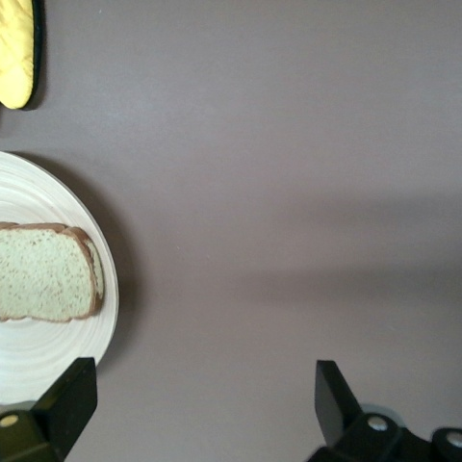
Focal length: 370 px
What's the distance between the gripper's fingertips and the plate at (x=1, y=363) (centimeters)? Roughly is fine. Just the number.
41
Sideways, where's the bread at (x=43, y=265) compared to the fingertips (centimeters)? Roughly is fine. Just the number. Use signs: + is right.
-19
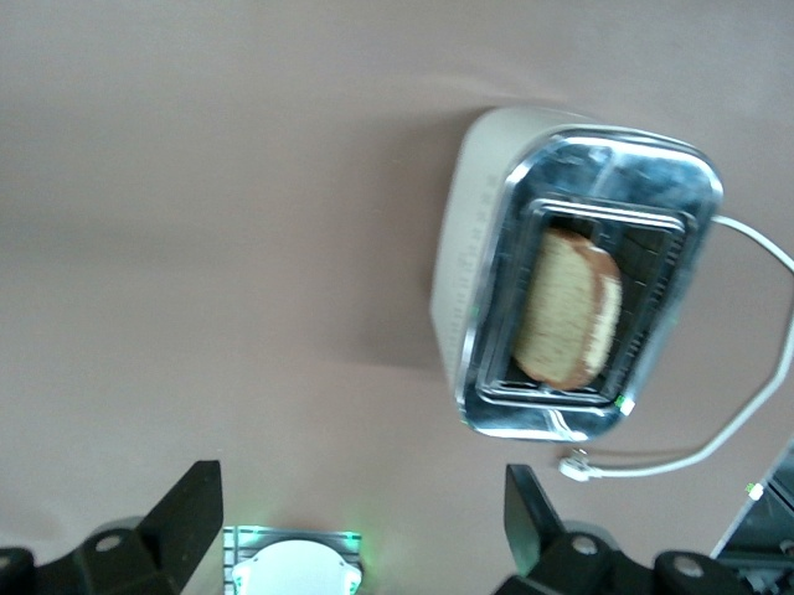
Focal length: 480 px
What's the distance between the gripper's fingertips and the bread at (x=572, y=310) (centimeters)? Roughly is fine. Just the number.
20
